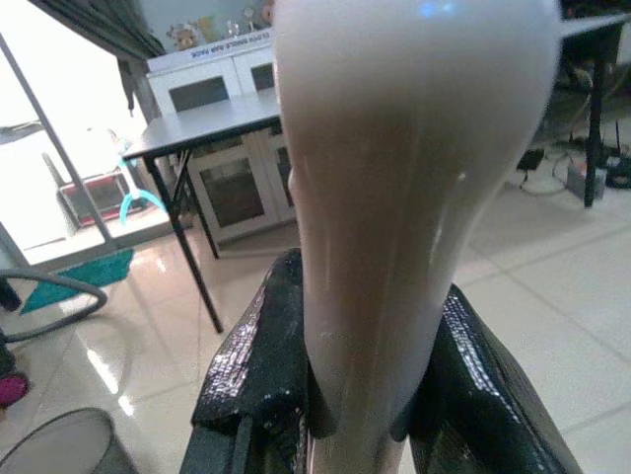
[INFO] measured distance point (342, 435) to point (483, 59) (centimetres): 5.9
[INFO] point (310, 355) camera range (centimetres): 6.2
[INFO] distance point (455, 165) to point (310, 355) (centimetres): 3.5
